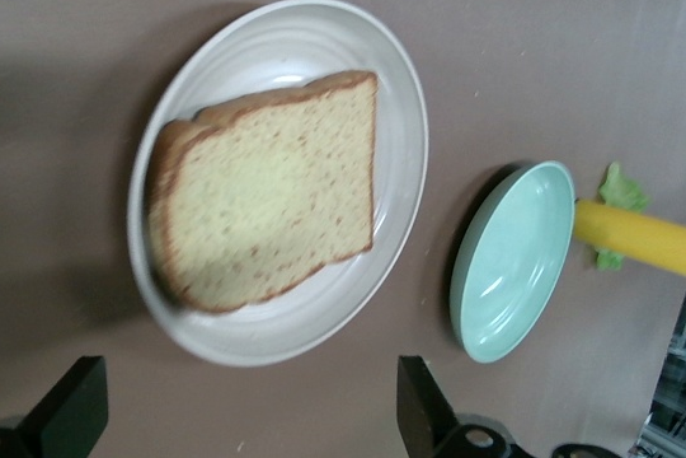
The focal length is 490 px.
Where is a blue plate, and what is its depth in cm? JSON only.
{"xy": [513, 249], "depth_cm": 49.7}
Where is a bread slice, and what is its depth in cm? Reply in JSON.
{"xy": [262, 183], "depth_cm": 25.5}
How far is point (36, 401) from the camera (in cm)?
22.9
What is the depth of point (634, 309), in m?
0.911
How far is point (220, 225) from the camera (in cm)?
24.2
